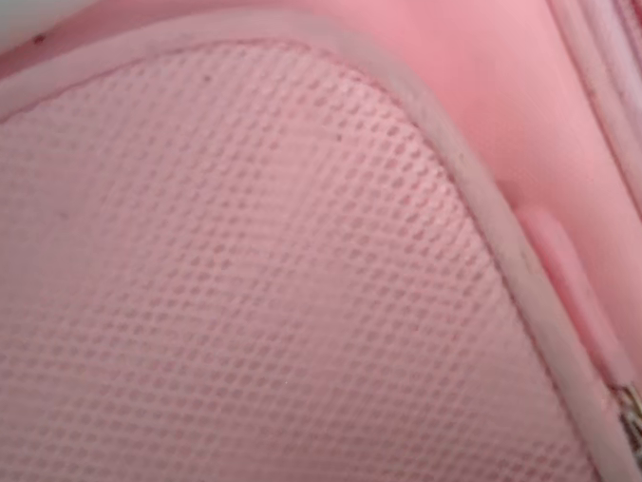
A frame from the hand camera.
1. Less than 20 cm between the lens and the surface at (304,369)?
Yep.
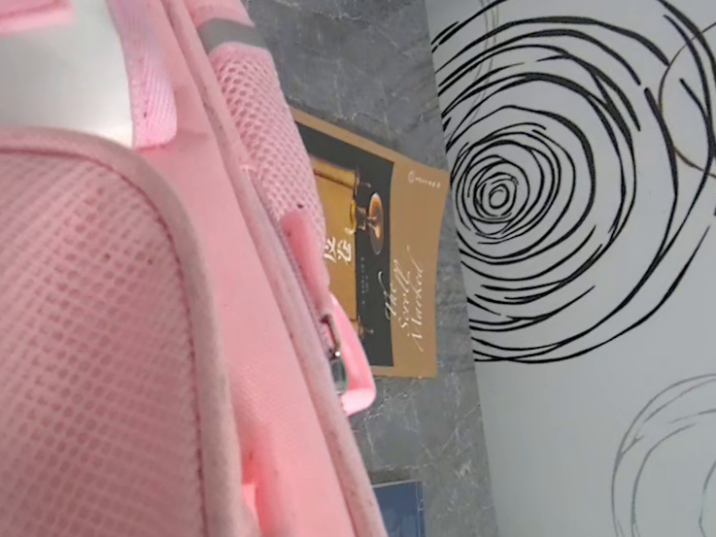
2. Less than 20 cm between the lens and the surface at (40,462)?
Yep.
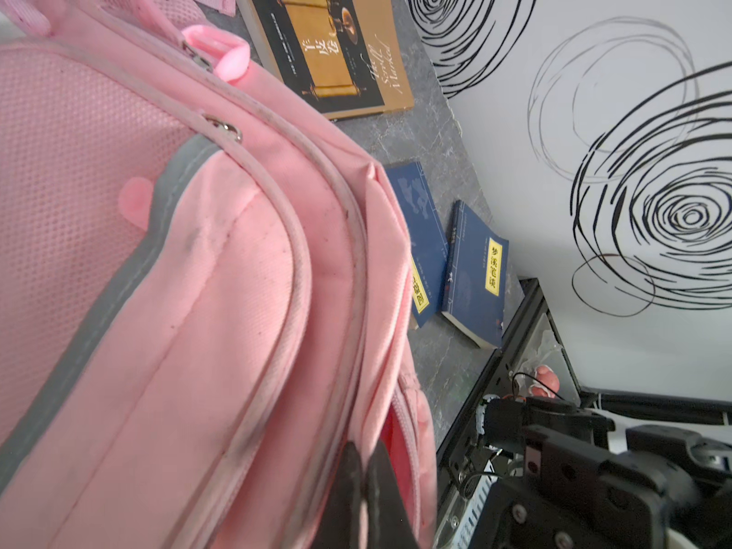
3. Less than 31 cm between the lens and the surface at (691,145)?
Nope.
